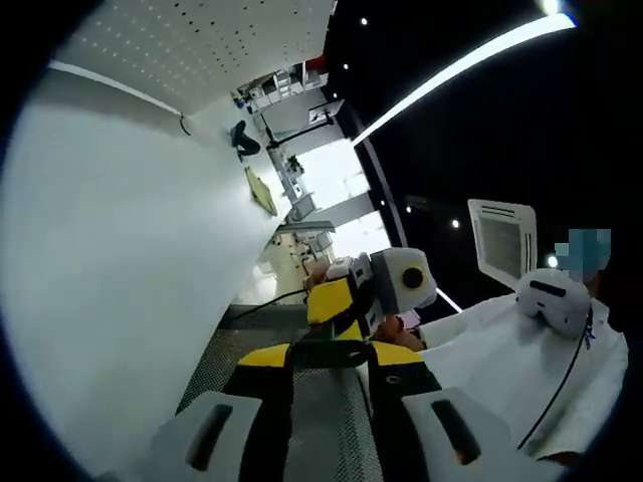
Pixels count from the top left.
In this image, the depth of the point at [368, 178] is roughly 5.7 metres.
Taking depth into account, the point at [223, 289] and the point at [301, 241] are 5.2 metres apart.
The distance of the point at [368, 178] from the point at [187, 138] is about 5.8 metres.
